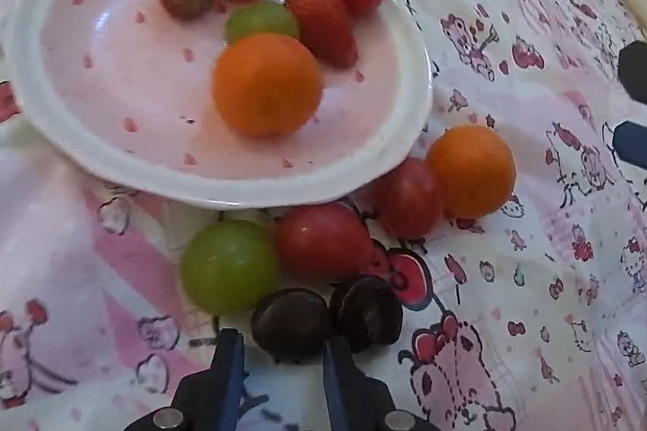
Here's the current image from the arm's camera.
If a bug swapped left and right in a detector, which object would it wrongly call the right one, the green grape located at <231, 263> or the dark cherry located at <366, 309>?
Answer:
the green grape
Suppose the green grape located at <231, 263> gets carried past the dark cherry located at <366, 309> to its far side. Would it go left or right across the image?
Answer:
right
